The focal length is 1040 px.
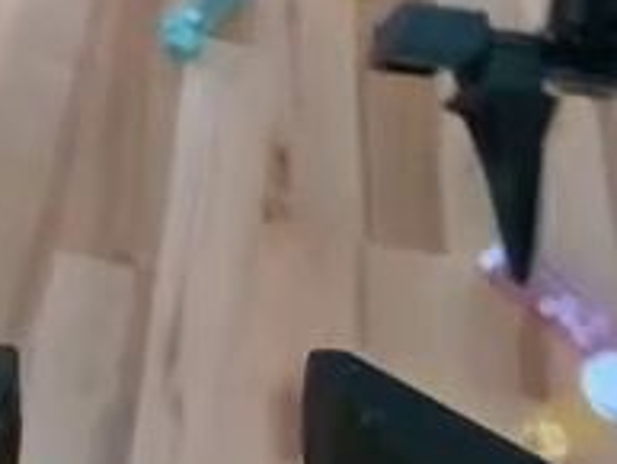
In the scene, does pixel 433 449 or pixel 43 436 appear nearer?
pixel 433 449

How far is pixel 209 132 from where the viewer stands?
1.620ft

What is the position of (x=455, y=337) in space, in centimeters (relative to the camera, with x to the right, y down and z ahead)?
(6.1, 4.6, 47.9)

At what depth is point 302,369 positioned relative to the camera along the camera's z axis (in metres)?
0.442

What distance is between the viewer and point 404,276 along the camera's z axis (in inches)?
19.17

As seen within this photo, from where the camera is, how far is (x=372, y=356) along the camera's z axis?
45.9cm

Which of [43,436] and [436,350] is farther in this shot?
[436,350]

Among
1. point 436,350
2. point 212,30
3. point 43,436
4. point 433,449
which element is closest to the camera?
point 433,449

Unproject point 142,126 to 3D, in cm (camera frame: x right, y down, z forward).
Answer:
(-7.8, -4.9, 48.1)

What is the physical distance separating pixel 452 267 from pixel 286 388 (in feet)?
0.358

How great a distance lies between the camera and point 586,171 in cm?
56.4

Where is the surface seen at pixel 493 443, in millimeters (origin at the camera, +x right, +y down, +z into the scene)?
(14, 17, 88)

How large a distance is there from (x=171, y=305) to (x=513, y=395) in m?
0.153

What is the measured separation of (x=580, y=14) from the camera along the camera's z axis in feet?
1.312

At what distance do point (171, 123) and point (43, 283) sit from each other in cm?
10.9

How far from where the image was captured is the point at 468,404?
463 mm

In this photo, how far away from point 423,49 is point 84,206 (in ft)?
0.517

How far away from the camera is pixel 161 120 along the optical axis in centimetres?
48.8

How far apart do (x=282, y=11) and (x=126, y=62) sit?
0.098 meters

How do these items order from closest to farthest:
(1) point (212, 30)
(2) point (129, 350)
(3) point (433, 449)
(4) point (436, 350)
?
(3) point (433, 449) → (2) point (129, 350) → (4) point (436, 350) → (1) point (212, 30)

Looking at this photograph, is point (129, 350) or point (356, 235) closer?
point (129, 350)

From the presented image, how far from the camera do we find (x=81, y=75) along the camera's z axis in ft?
1.593

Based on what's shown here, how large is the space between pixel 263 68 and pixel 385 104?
2.53 inches
